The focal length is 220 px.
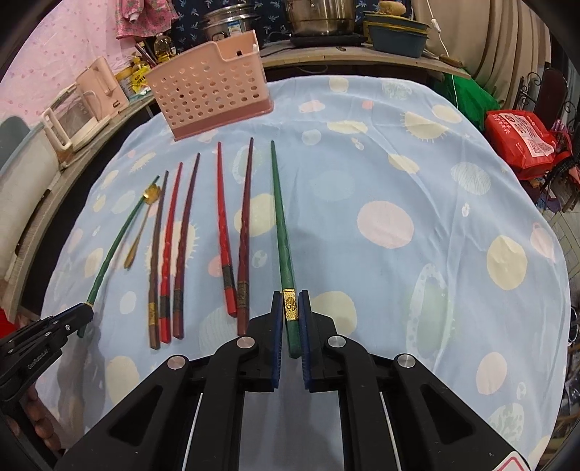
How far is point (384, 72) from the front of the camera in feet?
1.815

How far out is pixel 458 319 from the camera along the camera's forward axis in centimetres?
11.5

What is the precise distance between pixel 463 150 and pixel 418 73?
25.68 inches

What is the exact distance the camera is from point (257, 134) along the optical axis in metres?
0.272

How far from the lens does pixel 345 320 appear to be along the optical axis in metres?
0.135

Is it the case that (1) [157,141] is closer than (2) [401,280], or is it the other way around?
(2) [401,280]

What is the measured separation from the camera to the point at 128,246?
21.1cm

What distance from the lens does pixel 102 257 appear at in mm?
212

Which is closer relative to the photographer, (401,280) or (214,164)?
(401,280)

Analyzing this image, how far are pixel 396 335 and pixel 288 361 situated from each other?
0.070 metres

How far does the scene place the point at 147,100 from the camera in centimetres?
50.6

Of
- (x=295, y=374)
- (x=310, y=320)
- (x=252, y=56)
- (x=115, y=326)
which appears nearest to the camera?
(x=310, y=320)

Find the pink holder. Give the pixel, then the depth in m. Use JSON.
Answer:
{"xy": [210, 86], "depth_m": 0.264}

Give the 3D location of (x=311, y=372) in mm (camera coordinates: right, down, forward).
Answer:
(6, 39, 60)

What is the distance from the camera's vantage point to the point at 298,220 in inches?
7.26

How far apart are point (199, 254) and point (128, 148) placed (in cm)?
40.8

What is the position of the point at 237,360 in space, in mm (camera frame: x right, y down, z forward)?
(-17, 36, 61)

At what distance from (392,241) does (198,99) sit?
1.111ft
